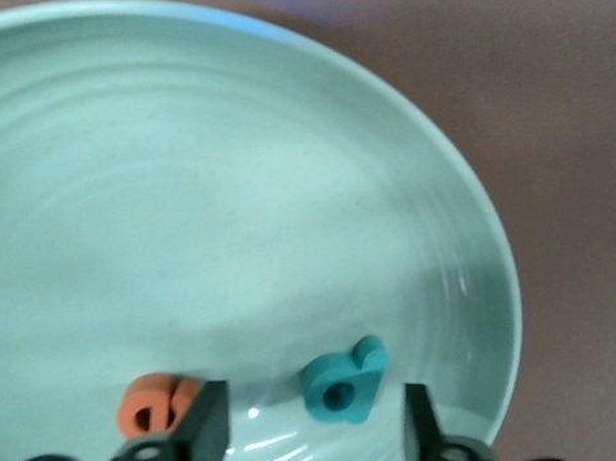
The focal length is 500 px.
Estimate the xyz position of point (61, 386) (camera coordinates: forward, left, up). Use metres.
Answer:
(0.166, 0.078, -0.050)

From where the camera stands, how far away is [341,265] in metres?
0.156

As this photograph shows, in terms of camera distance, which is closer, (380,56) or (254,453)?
(380,56)

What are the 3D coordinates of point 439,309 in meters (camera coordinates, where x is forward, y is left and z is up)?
(0.157, -0.042, -0.025)

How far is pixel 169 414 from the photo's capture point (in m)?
0.167

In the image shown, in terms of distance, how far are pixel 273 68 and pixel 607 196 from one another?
4.53 inches

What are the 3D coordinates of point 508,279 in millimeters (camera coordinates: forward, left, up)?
(135, -56, -14)

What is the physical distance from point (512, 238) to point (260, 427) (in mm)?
108

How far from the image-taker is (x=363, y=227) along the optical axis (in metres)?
0.150

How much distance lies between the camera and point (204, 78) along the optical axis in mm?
128

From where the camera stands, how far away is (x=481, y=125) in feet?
0.479

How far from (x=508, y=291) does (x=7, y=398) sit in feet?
0.518

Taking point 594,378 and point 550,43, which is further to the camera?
point 594,378

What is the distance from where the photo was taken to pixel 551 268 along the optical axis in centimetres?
16.5

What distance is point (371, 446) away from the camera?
0.587ft

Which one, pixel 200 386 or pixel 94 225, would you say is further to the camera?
pixel 200 386

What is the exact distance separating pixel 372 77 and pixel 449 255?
6.0 cm

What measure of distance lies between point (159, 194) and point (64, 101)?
0.107 feet

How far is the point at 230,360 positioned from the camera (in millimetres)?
167

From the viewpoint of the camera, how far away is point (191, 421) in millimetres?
135

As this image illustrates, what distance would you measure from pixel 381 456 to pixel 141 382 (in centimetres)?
8.7
